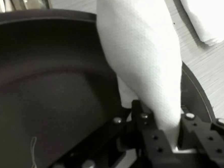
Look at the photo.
Who's closer to the camera, the white towel at (x=141, y=46) or point (x=54, y=102)? Reply in plain English. -> Between the white towel at (x=141, y=46) and point (x=54, y=102), the one closer to the camera is the white towel at (x=141, y=46).
Is point (x=158, y=105) at less than 50 mm from the camera? -> no
Would you say point (x=207, y=59) or point (x=154, y=111) is farther from the camera? Reply in plain English. -> As for point (x=207, y=59) and point (x=154, y=111), the farther away is point (x=207, y=59).
Depth-wise, point (x=121, y=144) or point (x=13, y=46): which comes first? Reply in plain English. -> Looking at point (x=121, y=144) and point (x=13, y=46), the camera sits closer to point (x=121, y=144).
Could you estimate how far point (x=117, y=63) is from the camera (mm)? Reply in plain English. -> Point (x=117, y=63) appears at a camera distance of 127 mm.
Tell me the distance between point (x=154, y=111) and the white towel at (x=141, y=46). (in mm) Reply in plain English. -> The white towel at (x=141, y=46) lies at a distance from point (x=154, y=111) of about 45 mm.
How far is it from point (x=121, y=144) over to point (x=13, y=46) (mm)? Reply in plain English. -> distance from point (x=121, y=144) to point (x=13, y=46) is roughly 108 mm
